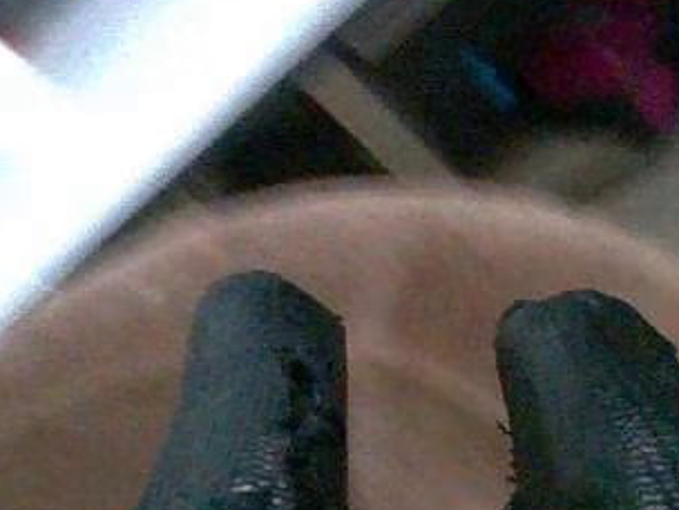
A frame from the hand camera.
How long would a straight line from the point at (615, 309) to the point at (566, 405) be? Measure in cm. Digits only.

1.6

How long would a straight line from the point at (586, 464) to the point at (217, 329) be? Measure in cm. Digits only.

3.4

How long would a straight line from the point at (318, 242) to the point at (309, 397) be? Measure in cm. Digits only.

31.2

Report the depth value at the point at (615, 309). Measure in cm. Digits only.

8.8

